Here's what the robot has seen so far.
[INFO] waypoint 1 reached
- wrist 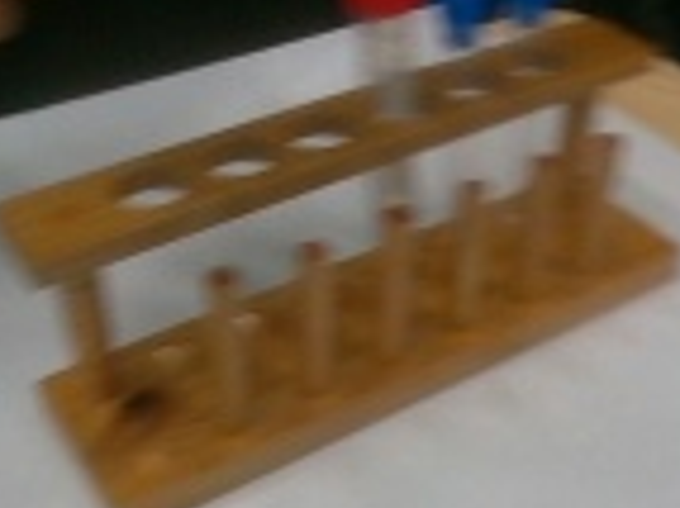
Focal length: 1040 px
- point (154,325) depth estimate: 39 cm
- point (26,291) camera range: 41 cm
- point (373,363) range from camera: 35 cm
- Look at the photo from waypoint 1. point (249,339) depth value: 36 cm
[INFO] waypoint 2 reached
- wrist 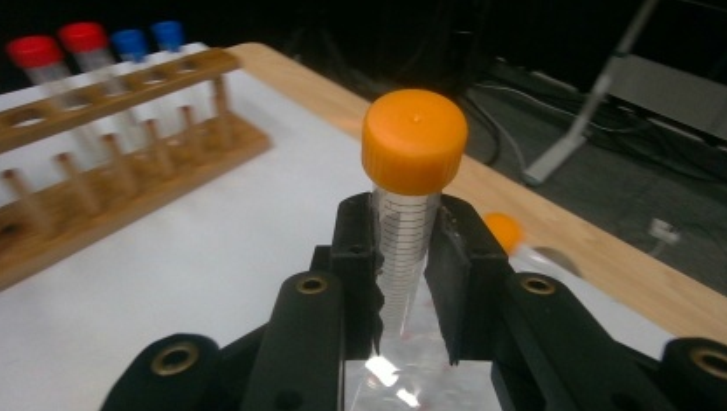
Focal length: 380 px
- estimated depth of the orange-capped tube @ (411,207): 7 cm
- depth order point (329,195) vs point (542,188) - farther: point (542,188)
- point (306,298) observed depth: 7 cm
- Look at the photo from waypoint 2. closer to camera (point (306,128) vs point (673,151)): point (306,128)
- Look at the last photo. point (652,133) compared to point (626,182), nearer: point (626,182)
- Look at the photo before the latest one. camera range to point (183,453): 32 cm
